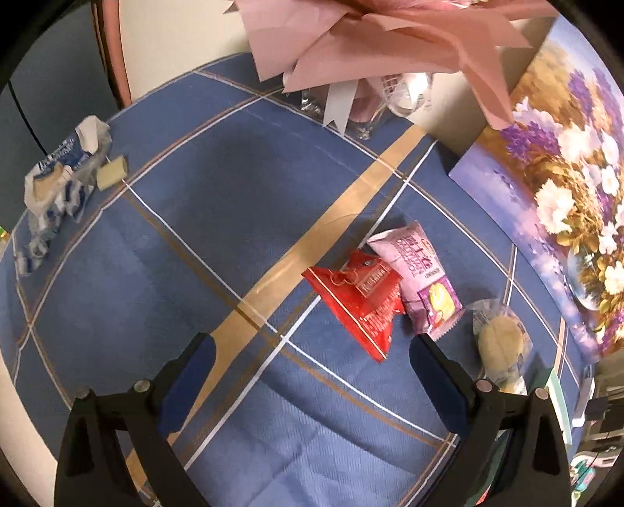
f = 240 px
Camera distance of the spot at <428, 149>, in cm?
30.0 centimetres
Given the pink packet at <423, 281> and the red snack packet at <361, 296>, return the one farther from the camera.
the pink packet
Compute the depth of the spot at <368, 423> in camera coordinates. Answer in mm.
161 millimetres
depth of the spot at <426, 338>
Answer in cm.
9.3 centimetres
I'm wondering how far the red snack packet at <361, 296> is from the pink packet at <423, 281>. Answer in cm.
6.4 centimetres
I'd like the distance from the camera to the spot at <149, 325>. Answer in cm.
15.7 centimetres
